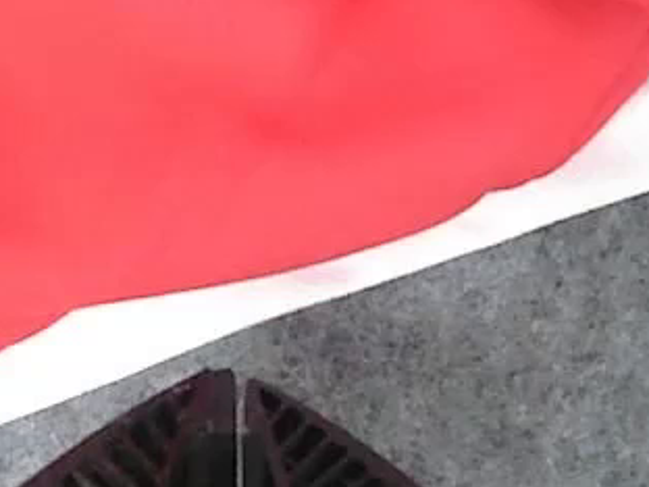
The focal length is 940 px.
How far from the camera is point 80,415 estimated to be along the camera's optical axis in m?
0.138

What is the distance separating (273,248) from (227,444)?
32 millimetres

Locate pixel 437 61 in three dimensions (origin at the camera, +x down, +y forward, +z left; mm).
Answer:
(-26, 137, -16)

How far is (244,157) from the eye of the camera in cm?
13.6

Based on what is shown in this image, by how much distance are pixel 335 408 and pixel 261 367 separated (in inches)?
0.49

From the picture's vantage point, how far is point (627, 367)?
0.137 meters

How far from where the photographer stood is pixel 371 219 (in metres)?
0.137

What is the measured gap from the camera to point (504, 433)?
13.6 centimetres

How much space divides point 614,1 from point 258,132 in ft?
0.181

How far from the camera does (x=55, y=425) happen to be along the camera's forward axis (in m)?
0.138

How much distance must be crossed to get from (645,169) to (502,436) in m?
0.044

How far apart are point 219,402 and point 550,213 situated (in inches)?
2.20

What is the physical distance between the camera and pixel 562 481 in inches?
5.34

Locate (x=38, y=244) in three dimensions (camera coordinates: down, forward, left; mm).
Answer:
(0, 134, 41)

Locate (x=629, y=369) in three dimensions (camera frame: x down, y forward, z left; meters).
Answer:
(0.018, 0.137, -0.044)

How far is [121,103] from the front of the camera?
13.8 centimetres

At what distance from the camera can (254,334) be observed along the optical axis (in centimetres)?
13.8
